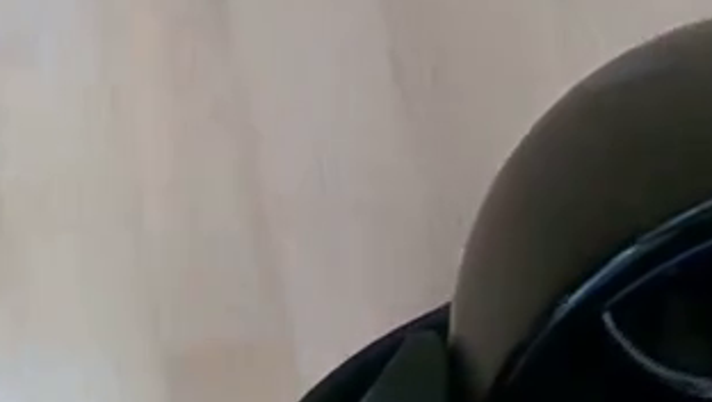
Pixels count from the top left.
**Question:** Report the depth value at the spot at pixel (576, 229).
A: 3.1 in
B: 5.3 in
**Answer:** A

**Question:** Report the depth value at the spot at pixel (92, 126).
A: 22.7 in
B: 34.7 in
C: 14.9 in
D: 9.8 in
**Answer:** D

**Question:** Report the depth value at the spot at pixel (10, 231).
A: 7.0 in
B: 10.1 in
**Answer:** B

**Question:** Report the depth value at the spot at pixel (28, 247).
A: 10.0 in
B: 19.4 in
C: 2.6 in
D: 5.1 in
**Answer:** A

**Question:** Report the depth value at the spot at pixel (418, 55).
A: 12.8 in
B: 8.7 in
**Answer:** B

**Question:** Report the depth value at the spot at pixel (46, 256).
A: 9.9 in
B: 18.1 in
**Answer:** A

**Question:** How much distance separates the camera from the spot at pixel (452, 1)?
A: 8.6 in
B: 17.2 in
**Answer:** A

